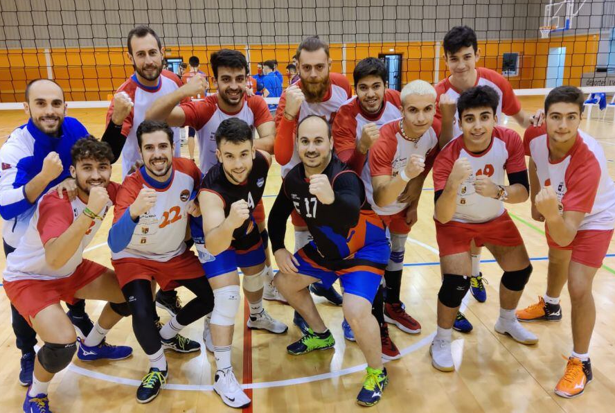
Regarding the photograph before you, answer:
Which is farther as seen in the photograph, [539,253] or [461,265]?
[539,253]

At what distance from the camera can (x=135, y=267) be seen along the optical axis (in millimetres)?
3001

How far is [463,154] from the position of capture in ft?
10.0

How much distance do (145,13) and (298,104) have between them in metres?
18.3

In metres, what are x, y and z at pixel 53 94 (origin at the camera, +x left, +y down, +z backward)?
(1.49, -0.66, -2.83)

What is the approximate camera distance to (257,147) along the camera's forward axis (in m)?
3.41

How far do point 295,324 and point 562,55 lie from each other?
20.6 metres

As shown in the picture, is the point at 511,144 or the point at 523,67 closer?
the point at 511,144

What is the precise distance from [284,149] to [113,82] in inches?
717

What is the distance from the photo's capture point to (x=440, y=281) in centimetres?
433

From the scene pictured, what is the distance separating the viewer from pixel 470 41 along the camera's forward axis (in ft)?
10.8

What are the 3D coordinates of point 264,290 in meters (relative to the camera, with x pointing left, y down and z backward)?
(0.37, 0.73, -4.20)

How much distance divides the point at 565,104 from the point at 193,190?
2.24 meters

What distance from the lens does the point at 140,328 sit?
115 inches

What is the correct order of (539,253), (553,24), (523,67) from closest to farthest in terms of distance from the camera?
(539,253) < (553,24) < (523,67)

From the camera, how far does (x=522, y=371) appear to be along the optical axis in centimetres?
307

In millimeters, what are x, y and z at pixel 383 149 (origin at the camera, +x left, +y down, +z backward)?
(-474, -358, -3044)

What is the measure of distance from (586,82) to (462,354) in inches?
707

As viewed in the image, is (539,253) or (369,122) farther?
(539,253)

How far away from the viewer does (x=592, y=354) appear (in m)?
3.22

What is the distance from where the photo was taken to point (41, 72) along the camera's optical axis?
18683 mm

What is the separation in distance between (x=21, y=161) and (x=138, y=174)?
65 cm

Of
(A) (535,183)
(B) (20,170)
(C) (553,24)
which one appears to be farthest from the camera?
(C) (553,24)
